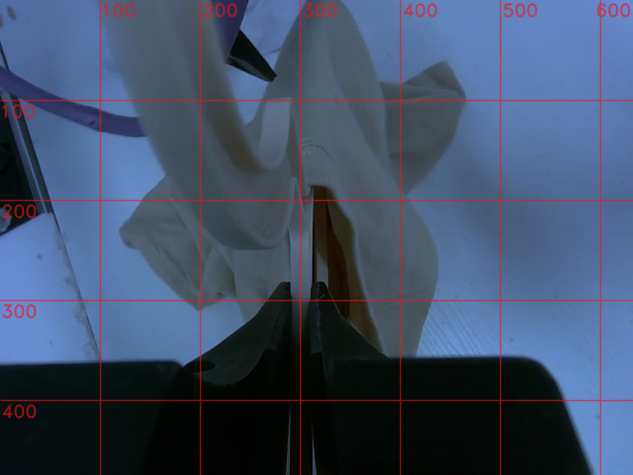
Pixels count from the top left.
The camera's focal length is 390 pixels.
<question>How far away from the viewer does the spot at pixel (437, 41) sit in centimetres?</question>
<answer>45.6 centimetres.</answer>
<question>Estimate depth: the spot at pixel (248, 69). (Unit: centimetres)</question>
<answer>24.2 centimetres, roughly.</answer>
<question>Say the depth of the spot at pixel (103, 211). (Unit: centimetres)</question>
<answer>It's 42.8 centimetres away.</answer>
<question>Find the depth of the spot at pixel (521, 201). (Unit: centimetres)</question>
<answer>It's roughly 38.7 centimetres from the lens.</answer>
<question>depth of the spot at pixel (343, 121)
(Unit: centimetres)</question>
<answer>Close to 19.2 centimetres.</answer>
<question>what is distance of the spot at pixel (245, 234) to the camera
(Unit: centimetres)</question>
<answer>Depth: 7.4 centimetres.</answer>
